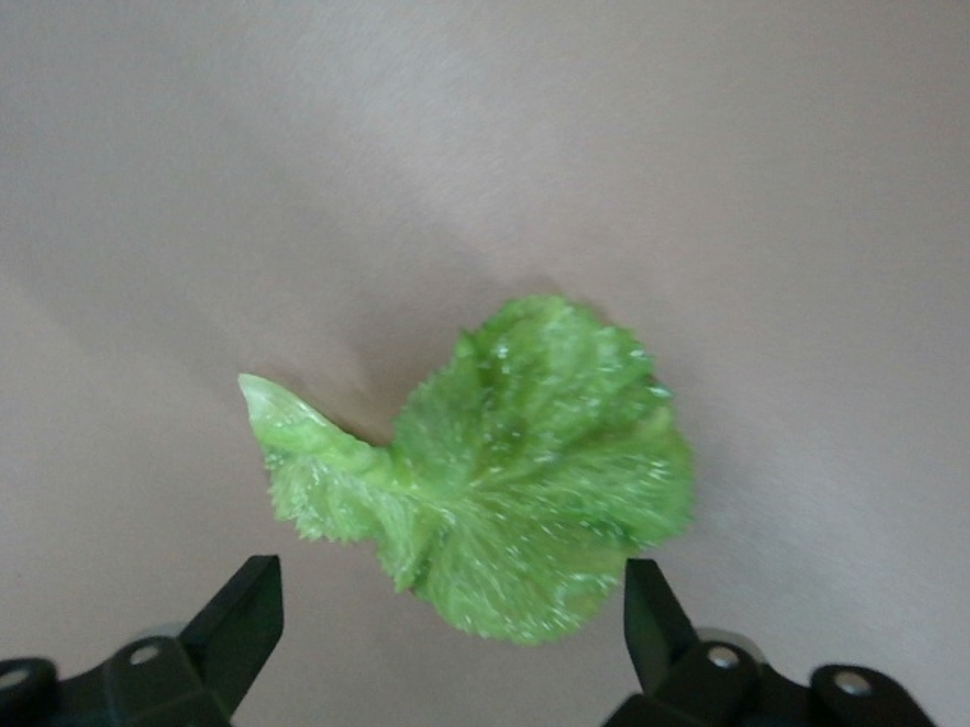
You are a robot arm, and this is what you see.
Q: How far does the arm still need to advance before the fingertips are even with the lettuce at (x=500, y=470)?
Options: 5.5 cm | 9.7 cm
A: 5.5 cm
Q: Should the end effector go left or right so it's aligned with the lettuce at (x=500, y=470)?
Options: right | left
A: right
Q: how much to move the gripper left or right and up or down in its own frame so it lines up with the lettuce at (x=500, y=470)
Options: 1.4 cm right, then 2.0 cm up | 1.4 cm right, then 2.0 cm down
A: 1.4 cm right, then 2.0 cm up
